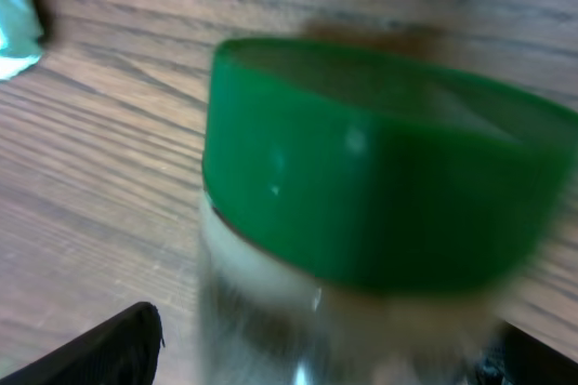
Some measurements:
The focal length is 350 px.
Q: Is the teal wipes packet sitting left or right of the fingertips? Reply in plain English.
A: Hmm, left.
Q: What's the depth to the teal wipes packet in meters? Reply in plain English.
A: I'd estimate 0.099 meters.
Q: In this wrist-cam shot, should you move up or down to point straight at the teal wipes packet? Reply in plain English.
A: Up, as the camera sees it.
